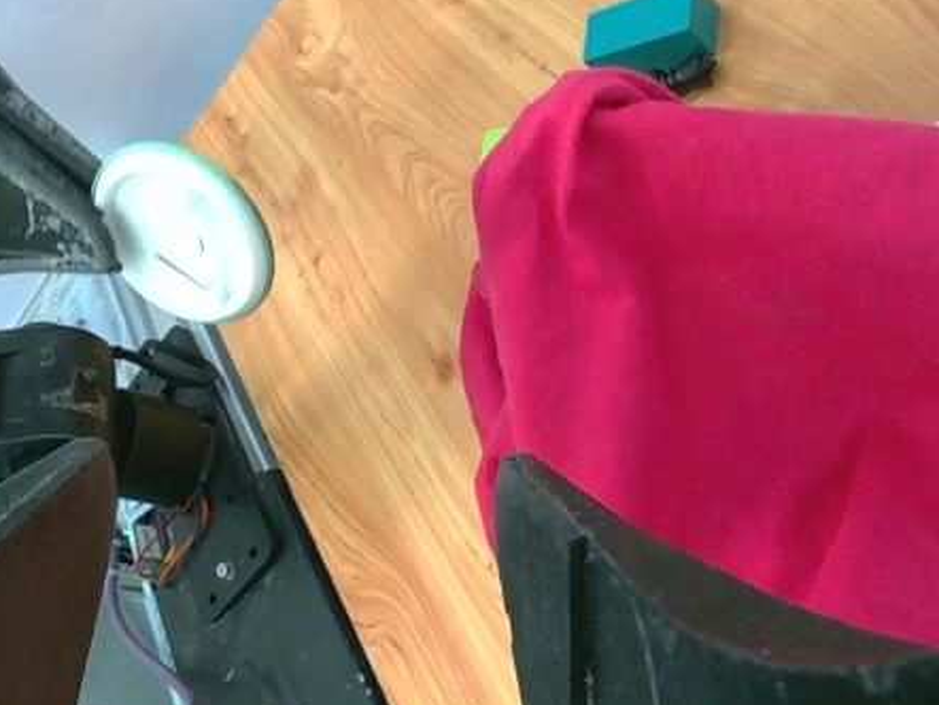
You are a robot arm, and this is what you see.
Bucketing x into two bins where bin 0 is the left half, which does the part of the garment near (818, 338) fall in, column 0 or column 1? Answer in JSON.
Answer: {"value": "column 1"}
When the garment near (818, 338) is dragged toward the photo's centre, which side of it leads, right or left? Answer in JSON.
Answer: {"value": "left"}
